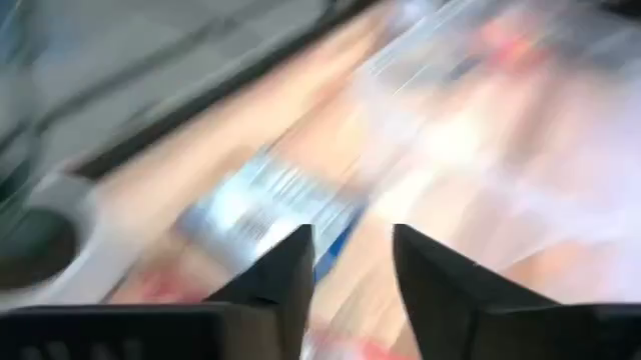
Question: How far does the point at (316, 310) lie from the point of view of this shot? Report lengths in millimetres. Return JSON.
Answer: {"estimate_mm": 277}

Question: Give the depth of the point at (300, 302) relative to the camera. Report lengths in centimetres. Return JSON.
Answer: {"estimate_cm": 8.0}

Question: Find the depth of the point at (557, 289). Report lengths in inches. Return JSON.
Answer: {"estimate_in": 12.0}

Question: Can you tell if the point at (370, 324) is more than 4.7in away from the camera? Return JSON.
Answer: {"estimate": true}

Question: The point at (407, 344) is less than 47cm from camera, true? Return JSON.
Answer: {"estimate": true}

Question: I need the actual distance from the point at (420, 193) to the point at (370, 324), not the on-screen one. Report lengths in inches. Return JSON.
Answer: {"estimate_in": 6.1}

